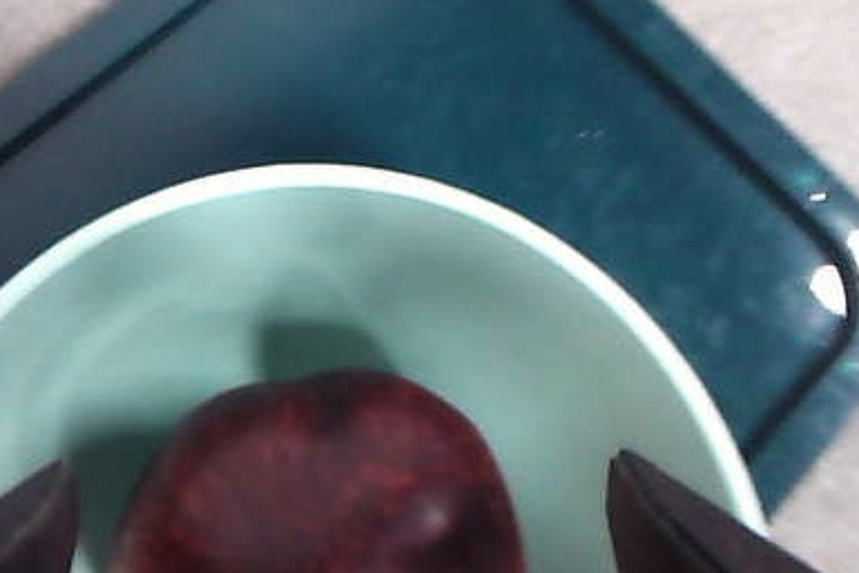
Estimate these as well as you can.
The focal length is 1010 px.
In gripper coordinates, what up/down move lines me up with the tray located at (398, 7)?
1.6 inches up
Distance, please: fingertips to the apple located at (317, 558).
0.5 inches
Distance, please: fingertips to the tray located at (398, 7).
5.0 inches
